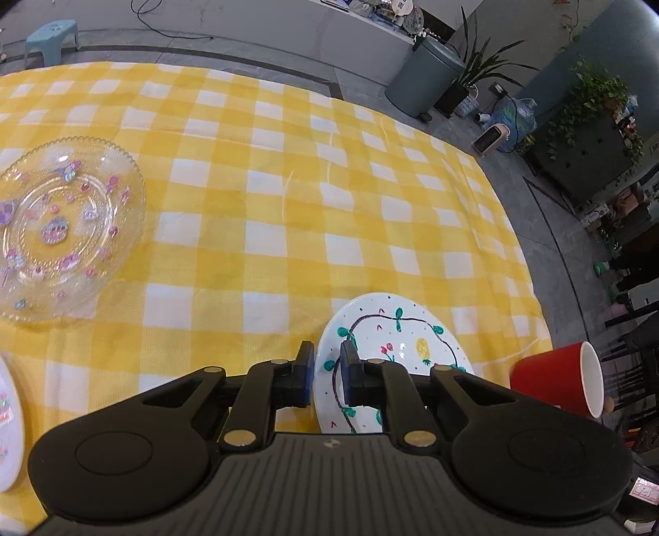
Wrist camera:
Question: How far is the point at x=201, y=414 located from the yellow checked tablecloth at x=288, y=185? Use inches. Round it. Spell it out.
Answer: Nine inches

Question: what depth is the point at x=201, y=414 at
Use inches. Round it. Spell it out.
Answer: Three inches

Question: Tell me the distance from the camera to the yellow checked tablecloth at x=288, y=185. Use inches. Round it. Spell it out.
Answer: Ten inches

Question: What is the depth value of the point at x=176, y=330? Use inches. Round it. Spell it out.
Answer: Seven inches

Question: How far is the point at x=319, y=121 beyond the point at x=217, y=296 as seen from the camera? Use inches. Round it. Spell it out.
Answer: Five inches

